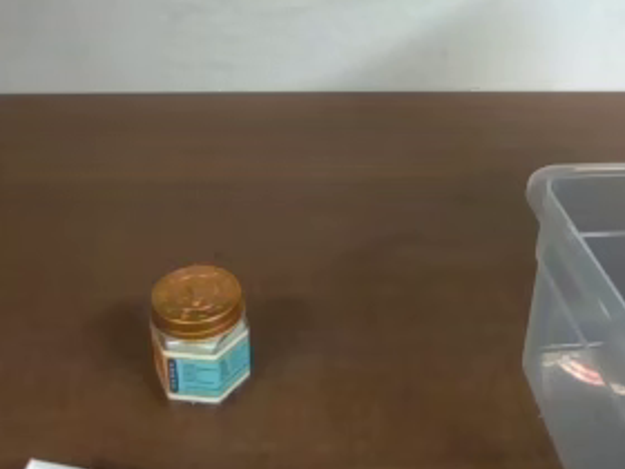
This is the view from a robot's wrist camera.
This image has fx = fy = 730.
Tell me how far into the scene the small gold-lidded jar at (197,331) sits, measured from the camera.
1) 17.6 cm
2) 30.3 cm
2
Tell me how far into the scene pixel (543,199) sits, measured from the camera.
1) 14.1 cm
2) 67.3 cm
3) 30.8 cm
3
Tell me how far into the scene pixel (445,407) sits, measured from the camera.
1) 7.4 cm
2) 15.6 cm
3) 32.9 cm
3
